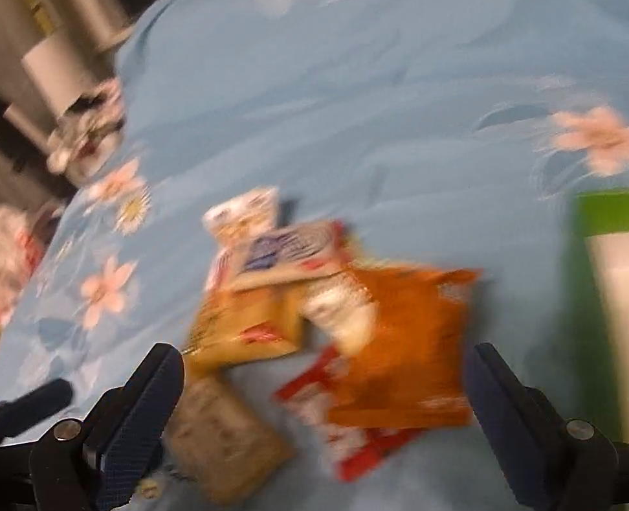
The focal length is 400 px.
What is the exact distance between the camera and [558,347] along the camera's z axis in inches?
7.96

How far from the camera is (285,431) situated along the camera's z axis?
9.03 inches

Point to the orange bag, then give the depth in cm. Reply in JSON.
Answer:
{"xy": [406, 346], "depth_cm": 18.3}

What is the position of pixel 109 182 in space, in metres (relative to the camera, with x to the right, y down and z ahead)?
(-0.303, -0.104, 0.525)

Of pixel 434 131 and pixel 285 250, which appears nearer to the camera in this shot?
pixel 285 250

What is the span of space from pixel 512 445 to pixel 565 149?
12.44 inches

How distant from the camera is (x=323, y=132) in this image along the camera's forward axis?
0.43m

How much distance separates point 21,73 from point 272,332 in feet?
4.94

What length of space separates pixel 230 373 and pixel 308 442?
0.259 ft

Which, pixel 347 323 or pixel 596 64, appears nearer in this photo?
pixel 347 323

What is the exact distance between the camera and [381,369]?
0.610 feet

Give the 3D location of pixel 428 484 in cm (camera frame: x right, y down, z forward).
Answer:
(6.0, 12.3, 18.1)

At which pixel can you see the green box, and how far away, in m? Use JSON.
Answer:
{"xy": [600, 314], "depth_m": 0.145}

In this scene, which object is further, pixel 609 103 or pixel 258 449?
pixel 609 103

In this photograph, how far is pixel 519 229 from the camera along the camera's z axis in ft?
0.87

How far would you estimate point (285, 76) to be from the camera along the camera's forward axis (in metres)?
0.53

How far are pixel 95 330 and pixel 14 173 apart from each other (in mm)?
1183

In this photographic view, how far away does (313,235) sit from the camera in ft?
0.95

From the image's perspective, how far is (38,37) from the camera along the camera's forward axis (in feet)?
3.11

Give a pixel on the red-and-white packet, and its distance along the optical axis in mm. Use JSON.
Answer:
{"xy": [361, 437], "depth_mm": 203}
